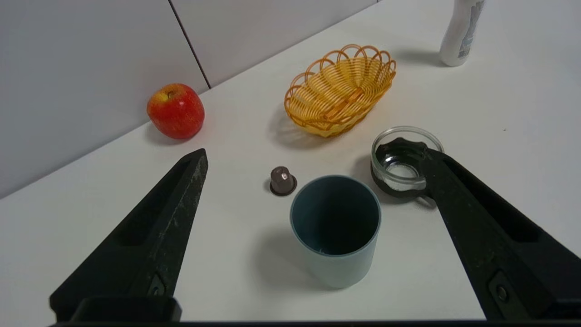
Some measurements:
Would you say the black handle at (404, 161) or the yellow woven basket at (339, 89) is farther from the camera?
The yellow woven basket.

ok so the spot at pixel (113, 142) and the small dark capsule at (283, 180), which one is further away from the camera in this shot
The spot at pixel (113, 142).

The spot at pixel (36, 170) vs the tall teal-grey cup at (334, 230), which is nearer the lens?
The tall teal-grey cup at (334, 230).

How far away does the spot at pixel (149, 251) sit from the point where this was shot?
2.9 inches.

